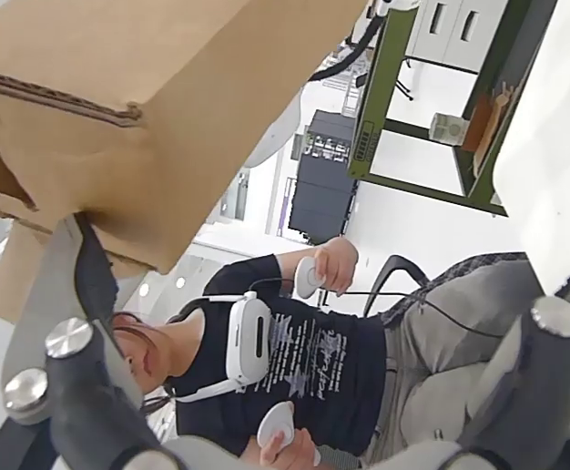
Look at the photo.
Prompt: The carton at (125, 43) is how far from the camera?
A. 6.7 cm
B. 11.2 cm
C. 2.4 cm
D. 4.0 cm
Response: B

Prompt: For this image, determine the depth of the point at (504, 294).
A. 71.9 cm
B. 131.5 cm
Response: A

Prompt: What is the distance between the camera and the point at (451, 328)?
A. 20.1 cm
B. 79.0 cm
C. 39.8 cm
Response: B

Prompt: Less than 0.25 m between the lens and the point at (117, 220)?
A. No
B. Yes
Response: B

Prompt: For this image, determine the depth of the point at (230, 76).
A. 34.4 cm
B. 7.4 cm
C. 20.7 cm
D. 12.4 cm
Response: D

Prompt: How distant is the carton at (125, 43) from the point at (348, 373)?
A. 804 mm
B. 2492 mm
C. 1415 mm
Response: A

